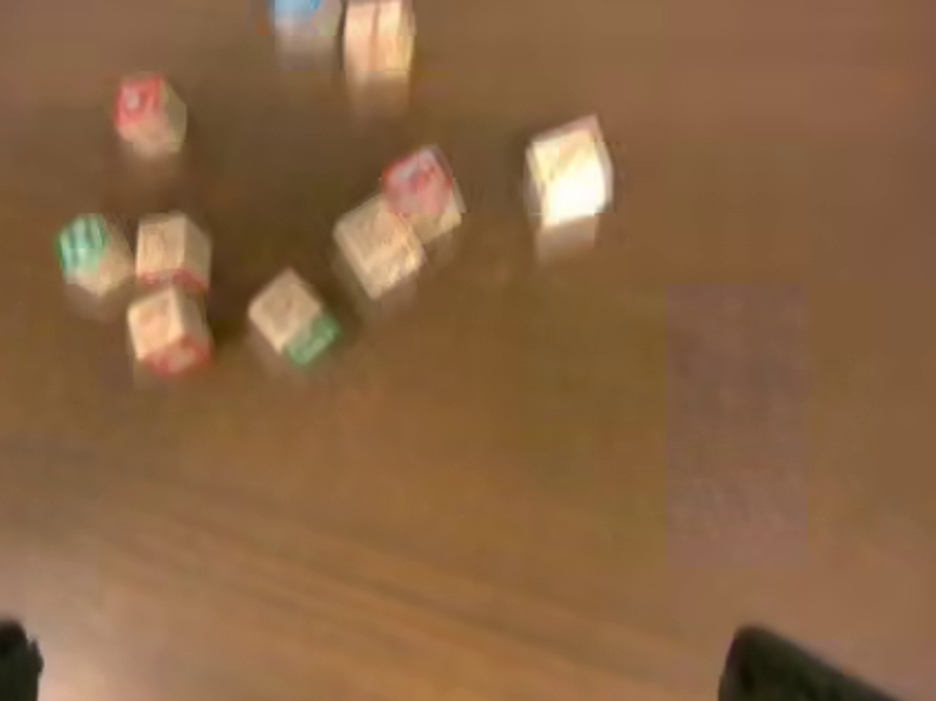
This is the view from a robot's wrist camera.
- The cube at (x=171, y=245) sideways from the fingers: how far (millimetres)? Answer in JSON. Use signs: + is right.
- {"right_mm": -113}
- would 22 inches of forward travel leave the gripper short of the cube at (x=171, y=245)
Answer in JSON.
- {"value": false}
